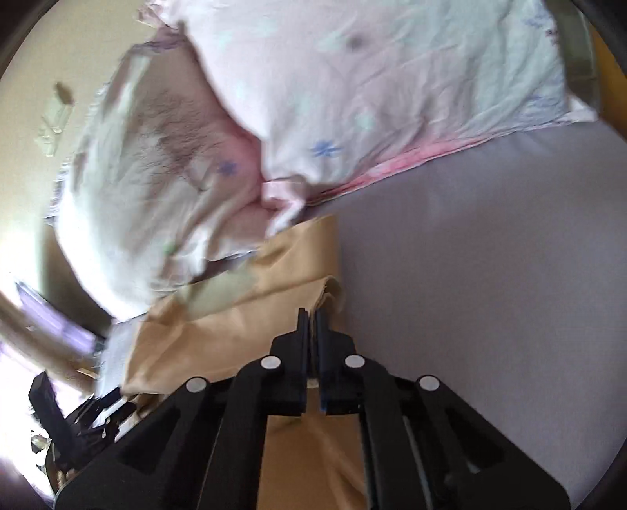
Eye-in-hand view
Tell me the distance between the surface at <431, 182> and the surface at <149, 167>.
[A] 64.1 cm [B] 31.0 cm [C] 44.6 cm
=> B
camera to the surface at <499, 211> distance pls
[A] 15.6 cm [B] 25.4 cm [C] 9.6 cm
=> A
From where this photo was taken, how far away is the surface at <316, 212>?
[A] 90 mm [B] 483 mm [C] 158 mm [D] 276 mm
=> D
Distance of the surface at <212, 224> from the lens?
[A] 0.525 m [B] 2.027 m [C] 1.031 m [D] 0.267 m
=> D
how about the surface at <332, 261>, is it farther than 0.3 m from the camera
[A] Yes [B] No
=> B
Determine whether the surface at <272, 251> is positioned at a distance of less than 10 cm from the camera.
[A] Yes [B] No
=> B
